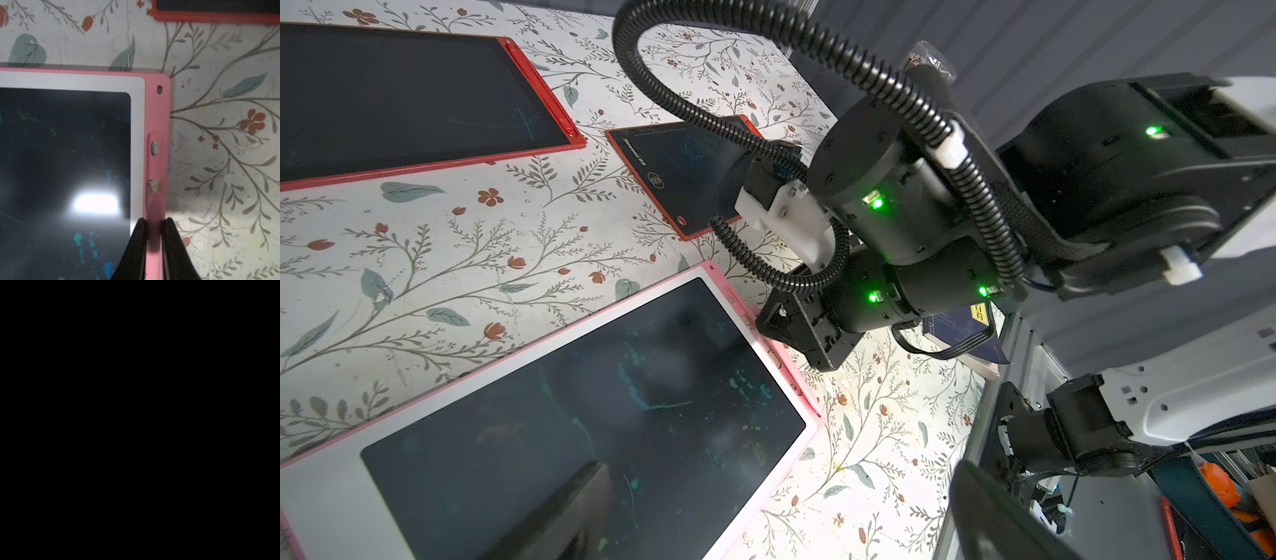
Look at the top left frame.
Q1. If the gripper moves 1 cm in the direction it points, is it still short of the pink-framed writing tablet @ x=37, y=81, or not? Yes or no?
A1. Yes

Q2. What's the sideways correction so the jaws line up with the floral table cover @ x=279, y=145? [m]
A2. Right: 0.080 m

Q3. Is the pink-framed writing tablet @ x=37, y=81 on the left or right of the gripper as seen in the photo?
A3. Left

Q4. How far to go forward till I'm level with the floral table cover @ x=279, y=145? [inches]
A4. 1.1 in

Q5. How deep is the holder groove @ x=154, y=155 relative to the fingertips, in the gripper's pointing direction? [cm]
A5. 2.4 cm

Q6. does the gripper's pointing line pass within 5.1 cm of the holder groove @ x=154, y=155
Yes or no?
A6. Yes

